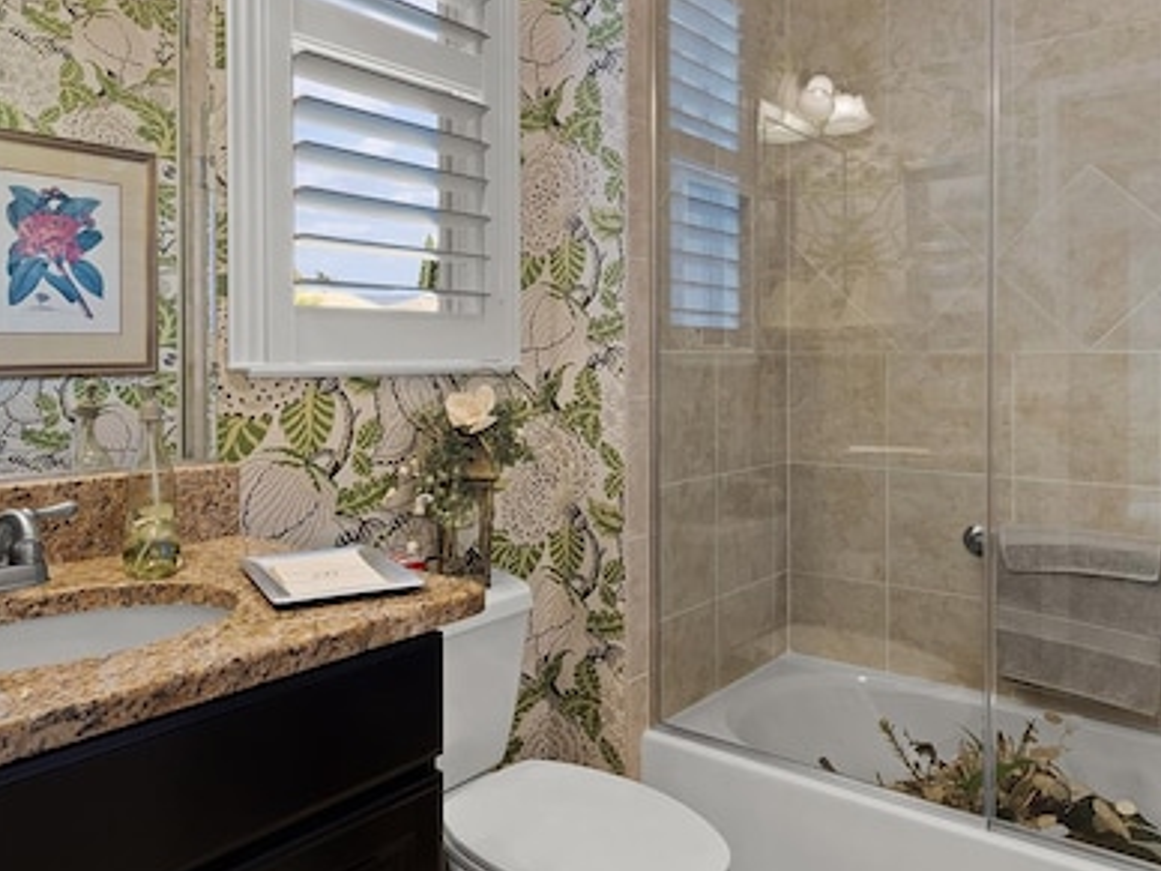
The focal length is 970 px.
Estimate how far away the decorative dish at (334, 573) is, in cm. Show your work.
Opposite edges: (256, 588), (414, 571)
Physical size ≈ 19.8 cm
Size in pixels = √((414 - 256)² + (588 - 571)²) = 159 px
Distance from the camera = focal length × physical size / size in pixels = 970 × 19.8 / 159 = 120.8 cm
